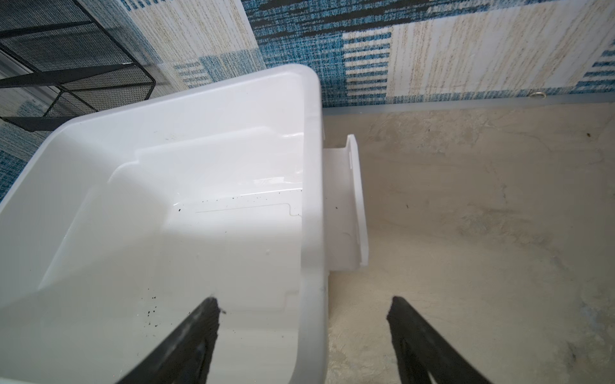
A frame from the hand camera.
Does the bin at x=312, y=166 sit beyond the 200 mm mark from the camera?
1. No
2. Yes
1.
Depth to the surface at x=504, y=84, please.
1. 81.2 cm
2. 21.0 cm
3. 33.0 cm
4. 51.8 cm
3.
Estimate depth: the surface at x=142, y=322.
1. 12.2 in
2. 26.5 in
1.
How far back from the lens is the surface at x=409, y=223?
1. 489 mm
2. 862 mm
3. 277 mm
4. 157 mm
3.
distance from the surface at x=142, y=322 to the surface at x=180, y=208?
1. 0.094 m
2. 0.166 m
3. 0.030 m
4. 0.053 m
2.
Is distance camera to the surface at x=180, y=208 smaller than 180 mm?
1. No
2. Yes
1.
